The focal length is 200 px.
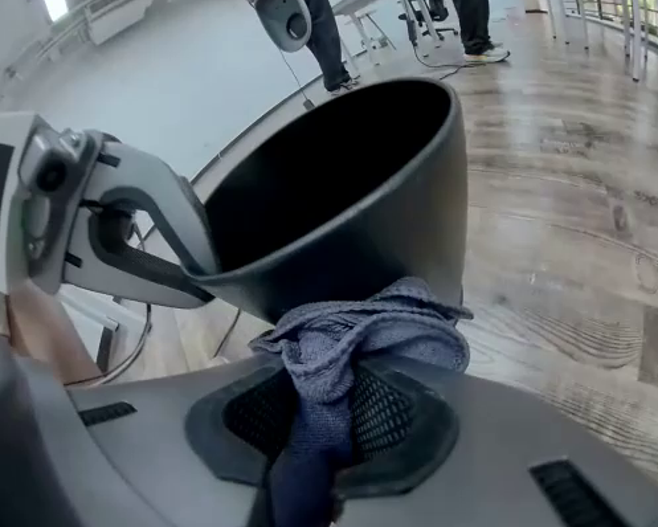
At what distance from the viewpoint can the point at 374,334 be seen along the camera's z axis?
0.305ft

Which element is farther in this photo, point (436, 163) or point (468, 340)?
point (468, 340)

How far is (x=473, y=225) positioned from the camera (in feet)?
0.942

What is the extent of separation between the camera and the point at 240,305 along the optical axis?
106mm

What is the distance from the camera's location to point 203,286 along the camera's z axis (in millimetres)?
95

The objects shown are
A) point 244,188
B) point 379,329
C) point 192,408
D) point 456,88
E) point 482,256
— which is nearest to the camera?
point 192,408

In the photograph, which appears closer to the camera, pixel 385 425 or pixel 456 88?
pixel 385 425

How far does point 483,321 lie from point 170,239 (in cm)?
32.7

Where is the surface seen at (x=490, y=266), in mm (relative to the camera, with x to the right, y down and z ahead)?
(233, 8, 244)

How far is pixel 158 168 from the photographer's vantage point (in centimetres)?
8.6

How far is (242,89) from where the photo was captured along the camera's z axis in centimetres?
233.4

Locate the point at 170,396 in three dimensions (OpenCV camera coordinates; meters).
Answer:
(-0.047, 0.041, 0.045)

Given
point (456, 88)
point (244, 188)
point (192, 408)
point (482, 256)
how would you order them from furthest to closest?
1. point (456, 88)
2. point (482, 256)
3. point (244, 188)
4. point (192, 408)

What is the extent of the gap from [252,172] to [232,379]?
0.666 feet

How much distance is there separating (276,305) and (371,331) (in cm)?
4.8

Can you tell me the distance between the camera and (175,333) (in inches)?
21.43

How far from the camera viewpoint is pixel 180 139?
2168 mm

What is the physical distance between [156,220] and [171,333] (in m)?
0.688

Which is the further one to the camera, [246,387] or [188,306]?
[188,306]

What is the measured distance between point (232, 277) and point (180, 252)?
49 millimetres

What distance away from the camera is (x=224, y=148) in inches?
103.20

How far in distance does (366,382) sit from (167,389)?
0.078 m

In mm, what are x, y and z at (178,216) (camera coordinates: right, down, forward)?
(-87, -26, 97)
